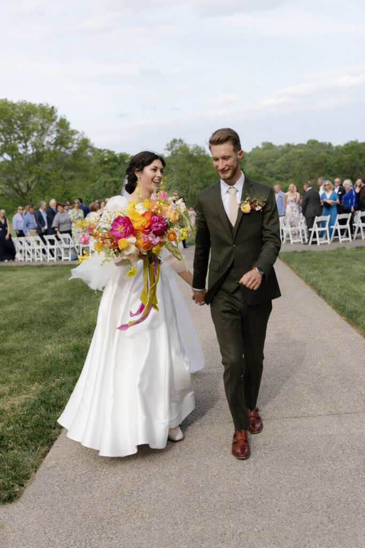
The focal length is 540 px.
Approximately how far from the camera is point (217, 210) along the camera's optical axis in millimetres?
4035

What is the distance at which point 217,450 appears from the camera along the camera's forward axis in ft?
13.6

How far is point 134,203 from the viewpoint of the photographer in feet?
13.8

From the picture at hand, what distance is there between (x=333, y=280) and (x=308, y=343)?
4.53 meters

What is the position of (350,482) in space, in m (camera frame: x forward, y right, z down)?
(3.50, 1.08, 1.34)

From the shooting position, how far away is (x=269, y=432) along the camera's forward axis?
4.39 m

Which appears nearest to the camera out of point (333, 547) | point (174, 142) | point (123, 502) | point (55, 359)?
point (333, 547)

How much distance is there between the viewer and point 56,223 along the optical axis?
2125cm

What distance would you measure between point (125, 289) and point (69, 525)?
5.83 ft

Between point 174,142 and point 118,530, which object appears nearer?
point 118,530

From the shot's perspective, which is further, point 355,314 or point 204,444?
point 355,314

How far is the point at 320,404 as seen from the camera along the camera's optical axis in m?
4.84

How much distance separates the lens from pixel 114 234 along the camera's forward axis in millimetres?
3957

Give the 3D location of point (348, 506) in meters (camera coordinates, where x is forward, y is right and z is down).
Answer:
(3.23, 0.99, 1.38)

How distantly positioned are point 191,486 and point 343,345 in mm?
3510

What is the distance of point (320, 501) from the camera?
3.32 m

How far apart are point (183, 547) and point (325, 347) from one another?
13.1 feet

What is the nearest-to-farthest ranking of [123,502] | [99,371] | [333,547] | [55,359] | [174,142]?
[333,547]
[123,502]
[99,371]
[55,359]
[174,142]

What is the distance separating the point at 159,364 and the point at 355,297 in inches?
222

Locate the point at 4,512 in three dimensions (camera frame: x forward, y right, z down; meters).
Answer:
(3.54, -1.16, 1.55)

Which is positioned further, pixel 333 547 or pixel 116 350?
pixel 116 350

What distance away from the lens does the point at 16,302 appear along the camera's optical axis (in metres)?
12.2

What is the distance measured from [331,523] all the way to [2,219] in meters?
22.0
